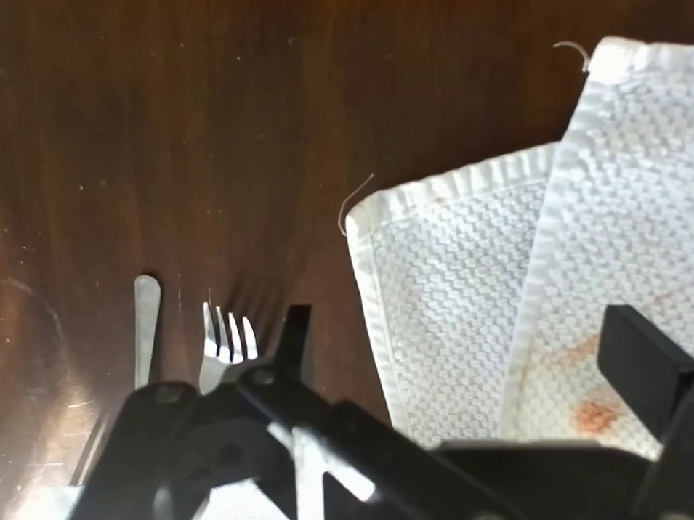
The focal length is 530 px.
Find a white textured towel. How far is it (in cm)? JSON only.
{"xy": [450, 309], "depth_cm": 20.8}
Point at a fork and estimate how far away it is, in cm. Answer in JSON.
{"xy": [229, 345], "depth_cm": 24.7}
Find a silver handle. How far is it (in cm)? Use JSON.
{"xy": [147, 325], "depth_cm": 25.7}
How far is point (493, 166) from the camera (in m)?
0.19
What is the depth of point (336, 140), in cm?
20.5
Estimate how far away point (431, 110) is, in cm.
19.2
